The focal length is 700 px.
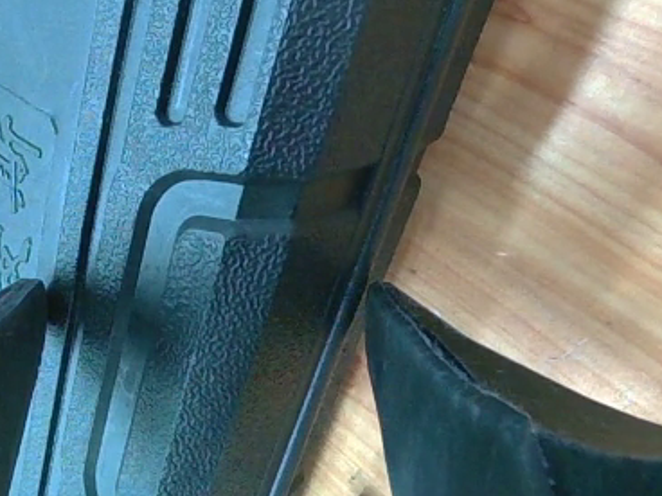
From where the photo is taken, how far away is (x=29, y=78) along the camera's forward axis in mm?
130

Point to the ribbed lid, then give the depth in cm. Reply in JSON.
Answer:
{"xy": [148, 142], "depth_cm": 11.5}

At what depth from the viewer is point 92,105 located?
12.1 centimetres

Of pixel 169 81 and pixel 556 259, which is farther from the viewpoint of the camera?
pixel 556 259

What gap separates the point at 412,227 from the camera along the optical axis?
171 millimetres

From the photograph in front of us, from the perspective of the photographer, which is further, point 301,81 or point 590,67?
point 590,67

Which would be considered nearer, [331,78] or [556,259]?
[331,78]

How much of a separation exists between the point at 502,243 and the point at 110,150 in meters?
0.088

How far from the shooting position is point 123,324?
13.1 centimetres

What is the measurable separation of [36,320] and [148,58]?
0.060m

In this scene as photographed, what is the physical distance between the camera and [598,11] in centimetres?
14.0

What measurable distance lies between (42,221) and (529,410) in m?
0.100

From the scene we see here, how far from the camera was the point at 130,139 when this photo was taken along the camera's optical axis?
0.386 feet

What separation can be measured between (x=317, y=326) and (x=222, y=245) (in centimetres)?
2.9

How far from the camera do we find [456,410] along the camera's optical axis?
0.311ft

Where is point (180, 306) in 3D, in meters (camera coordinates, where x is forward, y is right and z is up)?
(0.121, -0.026, -0.010)

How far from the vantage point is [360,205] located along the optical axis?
0.124 meters

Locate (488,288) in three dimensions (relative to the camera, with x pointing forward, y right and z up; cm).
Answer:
(16.6, 3.5, -0.9)
